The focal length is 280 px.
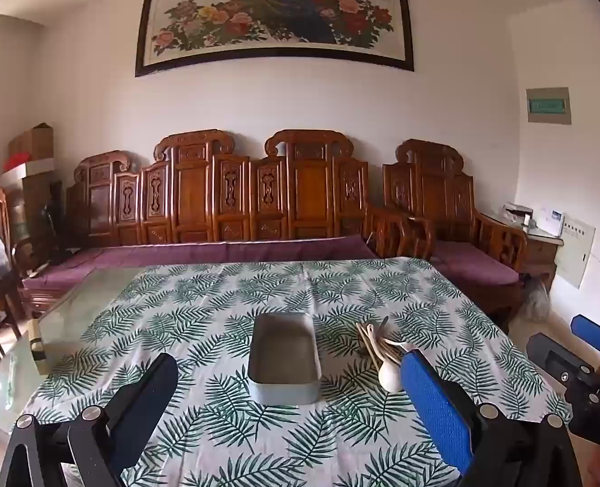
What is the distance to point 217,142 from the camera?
1539mm

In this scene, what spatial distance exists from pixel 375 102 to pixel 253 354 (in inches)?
64.63

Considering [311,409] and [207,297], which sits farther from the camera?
[207,297]

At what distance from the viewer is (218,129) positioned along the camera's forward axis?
1528 millimetres

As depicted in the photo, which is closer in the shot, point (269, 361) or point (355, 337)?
point (269, 361)

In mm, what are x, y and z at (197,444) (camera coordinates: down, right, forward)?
(295, -152, 310)

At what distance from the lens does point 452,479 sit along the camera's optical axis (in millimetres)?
239

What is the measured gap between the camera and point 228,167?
1.569 meters

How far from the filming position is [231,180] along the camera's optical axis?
1577 millimetres

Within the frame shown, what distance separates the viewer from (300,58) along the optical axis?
144.9cm

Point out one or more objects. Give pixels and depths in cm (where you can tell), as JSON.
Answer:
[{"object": "grey rectangular box", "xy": [284, 362], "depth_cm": 50.3}, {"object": "small block", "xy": [37, 345]}]

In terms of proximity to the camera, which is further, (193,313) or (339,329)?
(193,313)

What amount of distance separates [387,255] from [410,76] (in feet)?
4.101

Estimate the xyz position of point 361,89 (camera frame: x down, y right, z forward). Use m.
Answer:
(-0.985, 0.389, 1.525)

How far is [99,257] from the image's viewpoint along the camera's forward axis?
133.6cm

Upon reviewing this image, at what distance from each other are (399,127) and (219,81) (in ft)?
3.809

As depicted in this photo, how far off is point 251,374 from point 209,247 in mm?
1131

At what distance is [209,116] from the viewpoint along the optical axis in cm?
152.4
